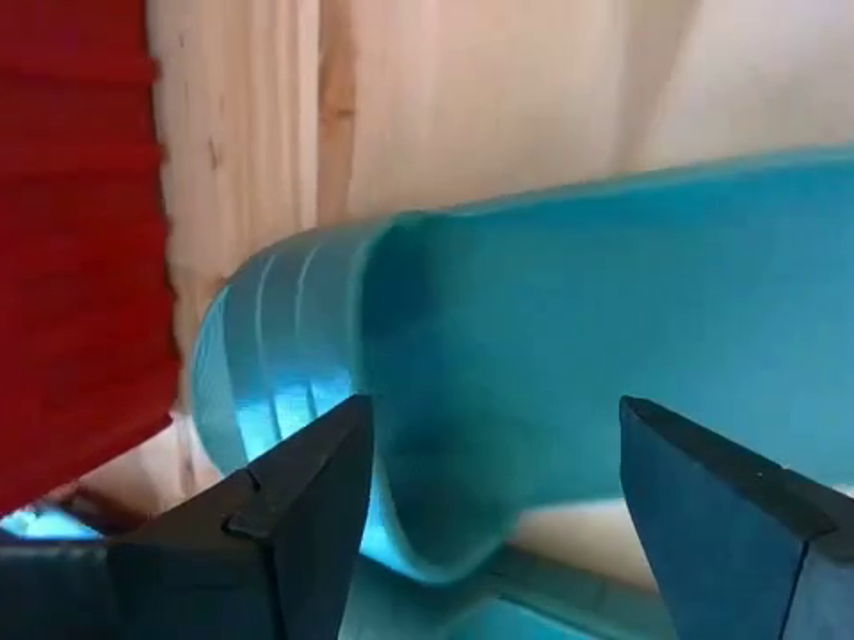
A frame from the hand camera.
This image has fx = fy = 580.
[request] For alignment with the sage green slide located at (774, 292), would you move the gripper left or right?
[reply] Right.
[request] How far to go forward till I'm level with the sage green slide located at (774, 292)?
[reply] 0.053m.
